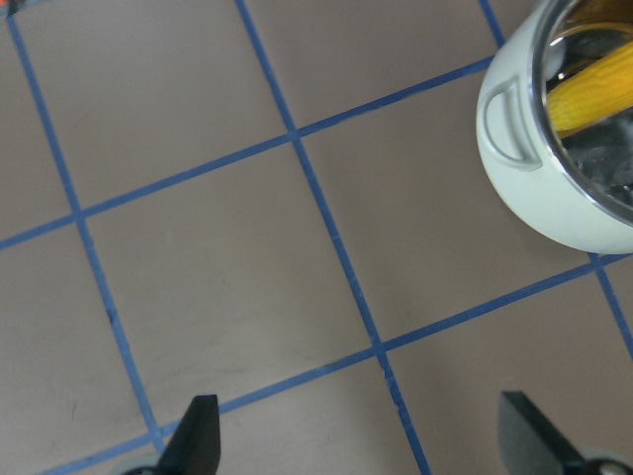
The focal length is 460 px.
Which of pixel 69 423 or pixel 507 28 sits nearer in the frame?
pixel 69 423

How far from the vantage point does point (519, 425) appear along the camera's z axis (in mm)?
129

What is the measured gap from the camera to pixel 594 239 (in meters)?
0.387

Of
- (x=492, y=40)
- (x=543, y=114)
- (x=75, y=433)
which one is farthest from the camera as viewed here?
(x=492, y=40)

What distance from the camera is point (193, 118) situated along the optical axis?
0.481 metres

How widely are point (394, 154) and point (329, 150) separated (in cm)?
6.7

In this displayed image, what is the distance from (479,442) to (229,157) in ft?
1.256

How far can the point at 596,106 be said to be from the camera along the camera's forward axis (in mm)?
394

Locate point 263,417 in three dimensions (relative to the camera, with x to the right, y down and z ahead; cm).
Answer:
(-5.7, 18.0, 45.6)

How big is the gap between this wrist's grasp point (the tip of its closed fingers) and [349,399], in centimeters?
31.5

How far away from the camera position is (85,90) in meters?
0.484

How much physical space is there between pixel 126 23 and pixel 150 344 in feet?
1.120

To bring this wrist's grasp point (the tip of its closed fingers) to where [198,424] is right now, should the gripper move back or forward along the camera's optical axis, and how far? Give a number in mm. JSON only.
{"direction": "back", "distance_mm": 35}

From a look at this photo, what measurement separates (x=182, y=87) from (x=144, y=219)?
0.144 m

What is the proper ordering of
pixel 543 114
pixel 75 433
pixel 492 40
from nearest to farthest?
pixel 543 114
pixel 75 433
pixel 492 40

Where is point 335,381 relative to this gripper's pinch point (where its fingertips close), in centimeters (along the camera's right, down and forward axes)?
(0.3, 8.7, 29.8)

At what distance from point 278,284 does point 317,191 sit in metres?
0.104

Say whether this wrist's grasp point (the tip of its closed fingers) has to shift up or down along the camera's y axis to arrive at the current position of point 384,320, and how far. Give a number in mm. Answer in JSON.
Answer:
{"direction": "down", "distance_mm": 26}

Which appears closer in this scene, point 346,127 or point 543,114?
point 543,114

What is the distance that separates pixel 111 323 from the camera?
1.523 ft

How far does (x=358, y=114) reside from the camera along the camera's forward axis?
0.480 metres

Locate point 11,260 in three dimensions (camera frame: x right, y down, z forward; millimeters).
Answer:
(-319, 25, 470)

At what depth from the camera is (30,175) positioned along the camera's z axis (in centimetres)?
47.7

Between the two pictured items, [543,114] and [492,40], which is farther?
[492,40]

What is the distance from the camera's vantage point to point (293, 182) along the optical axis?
0.475 metres

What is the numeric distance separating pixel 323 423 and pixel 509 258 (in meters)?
0.251

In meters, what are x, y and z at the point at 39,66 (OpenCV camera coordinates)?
(-0.301, -0.181, 0.486)
